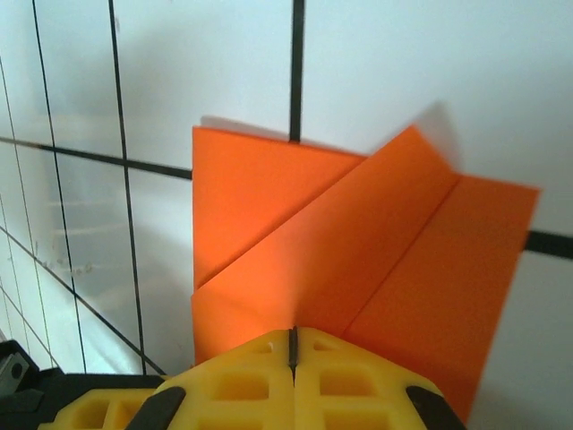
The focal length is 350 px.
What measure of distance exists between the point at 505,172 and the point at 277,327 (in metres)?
0.07

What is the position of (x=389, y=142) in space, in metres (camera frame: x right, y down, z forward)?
(0.021, -0.016, 0.072)

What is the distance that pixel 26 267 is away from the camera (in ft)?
1.13

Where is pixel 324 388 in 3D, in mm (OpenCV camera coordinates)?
(8, 35, 72)

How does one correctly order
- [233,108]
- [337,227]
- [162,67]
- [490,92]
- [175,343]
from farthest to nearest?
[175,343] → [162,67] → [233,108] → [337,227] → [490,92]

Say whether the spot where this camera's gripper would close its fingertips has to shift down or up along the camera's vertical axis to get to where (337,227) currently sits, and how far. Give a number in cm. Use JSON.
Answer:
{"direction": "up", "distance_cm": 3.2}

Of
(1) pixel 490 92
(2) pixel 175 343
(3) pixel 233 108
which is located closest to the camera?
(1) pixel 490 92

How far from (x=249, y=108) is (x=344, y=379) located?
0.07 meters

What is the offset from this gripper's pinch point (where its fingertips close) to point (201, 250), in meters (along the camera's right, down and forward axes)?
(-0.032, -0.023, 0.032)

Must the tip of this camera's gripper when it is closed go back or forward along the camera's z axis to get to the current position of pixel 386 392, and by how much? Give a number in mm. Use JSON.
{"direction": "back", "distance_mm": 32}

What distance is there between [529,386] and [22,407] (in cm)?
14.7

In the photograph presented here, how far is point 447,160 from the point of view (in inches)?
2.65

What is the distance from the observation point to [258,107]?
0.321ft

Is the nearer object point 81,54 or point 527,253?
point 527,253

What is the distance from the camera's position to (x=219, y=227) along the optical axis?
115 millimetres

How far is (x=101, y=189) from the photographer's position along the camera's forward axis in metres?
0.18

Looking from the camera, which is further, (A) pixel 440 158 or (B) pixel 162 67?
(B) pixel 162 67

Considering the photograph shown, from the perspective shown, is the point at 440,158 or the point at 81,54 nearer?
the point at 440,158

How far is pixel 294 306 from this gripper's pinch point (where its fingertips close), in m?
0.01

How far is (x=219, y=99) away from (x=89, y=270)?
164mm

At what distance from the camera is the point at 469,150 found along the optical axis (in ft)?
0.21

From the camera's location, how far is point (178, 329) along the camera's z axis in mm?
152

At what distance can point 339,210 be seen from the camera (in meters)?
0.08

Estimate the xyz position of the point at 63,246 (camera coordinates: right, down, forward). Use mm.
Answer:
(-157, 20, 246)

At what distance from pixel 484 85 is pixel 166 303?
0.14 meters

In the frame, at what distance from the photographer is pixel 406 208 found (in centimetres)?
7.3

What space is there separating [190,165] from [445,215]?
8.7cm
